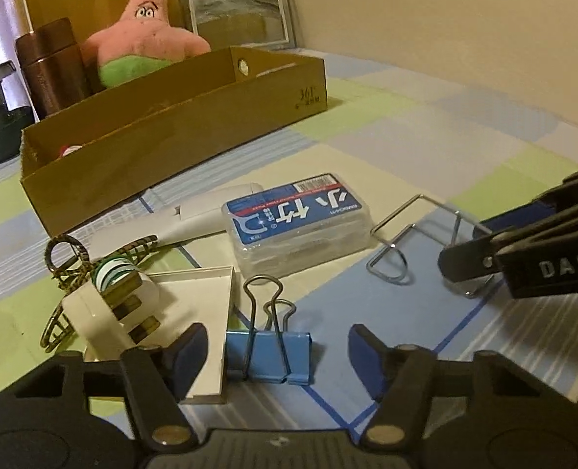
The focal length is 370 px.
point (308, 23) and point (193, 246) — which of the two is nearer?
point (193, 246)

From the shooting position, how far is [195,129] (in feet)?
1.064

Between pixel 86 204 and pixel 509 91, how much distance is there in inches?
21.12

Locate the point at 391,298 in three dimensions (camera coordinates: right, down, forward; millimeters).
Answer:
(58, 36, 198)

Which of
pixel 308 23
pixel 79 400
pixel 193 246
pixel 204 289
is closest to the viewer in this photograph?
pixel 79 400

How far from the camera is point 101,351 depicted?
0.145 metres

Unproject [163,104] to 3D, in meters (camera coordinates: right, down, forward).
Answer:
(-0.182, -0.192, 0.488)

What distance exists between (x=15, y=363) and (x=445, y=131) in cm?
43.4

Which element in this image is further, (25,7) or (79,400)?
(25,7)

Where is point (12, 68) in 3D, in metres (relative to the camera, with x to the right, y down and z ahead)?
(-0.454, -0.278, 0.427)

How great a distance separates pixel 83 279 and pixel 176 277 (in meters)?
0.061

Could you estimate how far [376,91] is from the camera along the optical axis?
1.517 ft

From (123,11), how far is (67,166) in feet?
1.634

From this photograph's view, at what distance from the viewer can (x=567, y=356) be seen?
147 mm

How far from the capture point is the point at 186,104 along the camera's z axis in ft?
1.004

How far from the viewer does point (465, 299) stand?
190 millimetres

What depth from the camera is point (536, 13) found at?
32.2cm

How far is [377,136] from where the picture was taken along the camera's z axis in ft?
1.166

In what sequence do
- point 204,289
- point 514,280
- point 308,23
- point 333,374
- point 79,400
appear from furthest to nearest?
point 308,23, point 204,289, point 333,374, point 514,280, point 79,400

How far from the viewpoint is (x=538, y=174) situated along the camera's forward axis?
11.05 inches

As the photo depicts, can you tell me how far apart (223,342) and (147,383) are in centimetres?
11.3

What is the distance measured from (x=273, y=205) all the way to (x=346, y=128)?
0.620ft

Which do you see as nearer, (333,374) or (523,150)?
(333,374)
